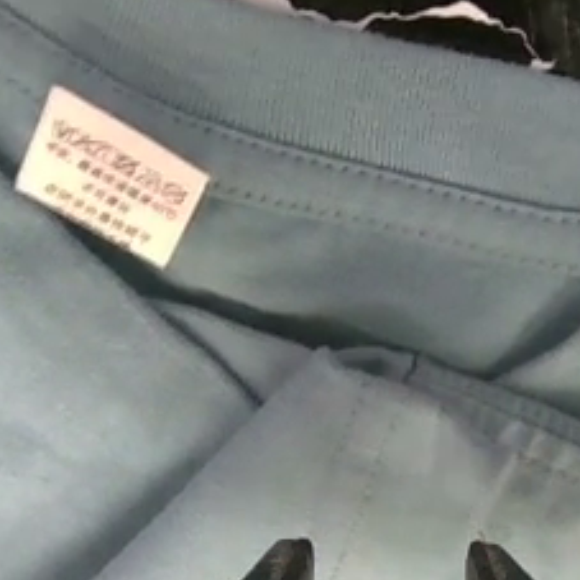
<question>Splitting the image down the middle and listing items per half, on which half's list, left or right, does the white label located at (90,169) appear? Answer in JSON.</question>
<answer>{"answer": "left"}</answer>
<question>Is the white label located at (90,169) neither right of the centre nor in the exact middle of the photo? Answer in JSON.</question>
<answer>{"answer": "yes"}</answer>
